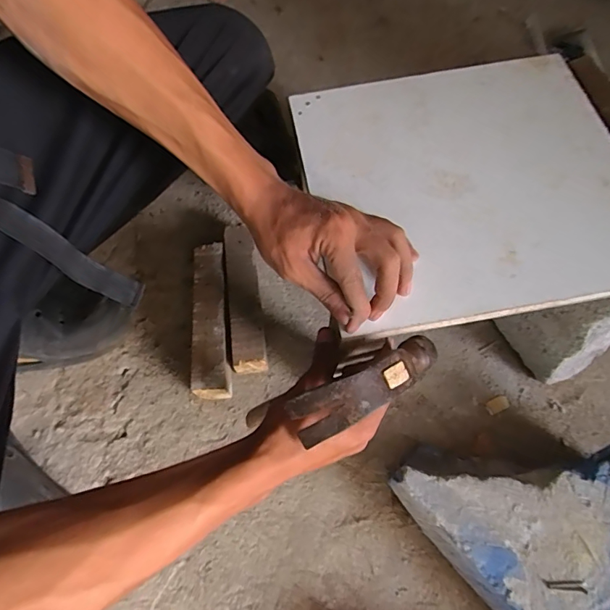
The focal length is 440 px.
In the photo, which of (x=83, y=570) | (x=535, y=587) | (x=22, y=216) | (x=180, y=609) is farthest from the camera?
(x=180, y=609)

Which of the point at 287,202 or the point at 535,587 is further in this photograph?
the point at 535,587

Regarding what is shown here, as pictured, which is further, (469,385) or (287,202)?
(469,385)

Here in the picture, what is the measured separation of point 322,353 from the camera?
0.379m

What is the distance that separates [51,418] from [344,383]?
1.359ft

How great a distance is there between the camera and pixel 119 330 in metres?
0.547

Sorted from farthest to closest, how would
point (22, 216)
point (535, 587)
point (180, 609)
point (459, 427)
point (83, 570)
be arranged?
point (459, 427)
point (180, 609)
point (535, 587)
point (22, 216)
point (83, 570)

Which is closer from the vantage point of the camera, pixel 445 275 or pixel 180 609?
pixel 445 275

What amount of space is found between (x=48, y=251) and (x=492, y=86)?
0.442 meters

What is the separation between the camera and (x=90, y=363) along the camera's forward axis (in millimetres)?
562

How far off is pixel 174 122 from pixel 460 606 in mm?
517

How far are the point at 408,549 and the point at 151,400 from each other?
337 millimetres

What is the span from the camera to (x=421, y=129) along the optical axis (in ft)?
1.432

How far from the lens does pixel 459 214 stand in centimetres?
38.9

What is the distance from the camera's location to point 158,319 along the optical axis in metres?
0.595

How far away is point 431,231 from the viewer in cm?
38.5

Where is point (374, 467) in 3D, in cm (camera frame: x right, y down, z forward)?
(8.0, 18.5, 50.7)

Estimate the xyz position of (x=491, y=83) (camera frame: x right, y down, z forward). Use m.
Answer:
(0.190, -0.226, 0.454)

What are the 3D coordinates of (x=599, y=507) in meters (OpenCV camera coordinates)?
(0.279, 0.192, 0.421)

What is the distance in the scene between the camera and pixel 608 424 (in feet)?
1.727

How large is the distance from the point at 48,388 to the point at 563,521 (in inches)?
23.03

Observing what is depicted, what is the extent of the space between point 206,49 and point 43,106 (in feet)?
0.539

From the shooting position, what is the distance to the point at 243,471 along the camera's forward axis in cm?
29.2
